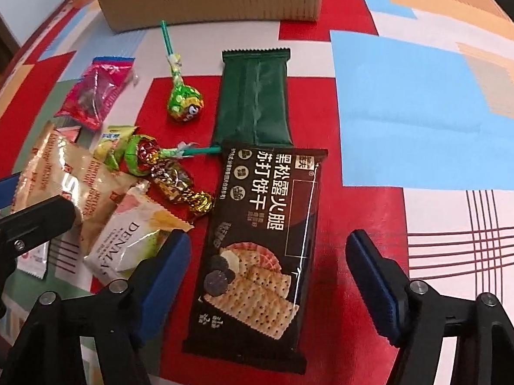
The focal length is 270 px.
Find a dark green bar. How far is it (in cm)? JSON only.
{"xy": [254, 96], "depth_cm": 18.0}
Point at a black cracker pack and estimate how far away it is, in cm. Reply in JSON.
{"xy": [265, 243], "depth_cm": 12.6}
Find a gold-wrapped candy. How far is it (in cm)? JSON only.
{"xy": [178, 187], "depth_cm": 14.4}
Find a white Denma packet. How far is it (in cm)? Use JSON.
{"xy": [130, 239], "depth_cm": 12.1}
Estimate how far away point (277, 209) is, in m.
0.133
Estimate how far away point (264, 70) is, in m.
0.190
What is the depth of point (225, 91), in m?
0.185
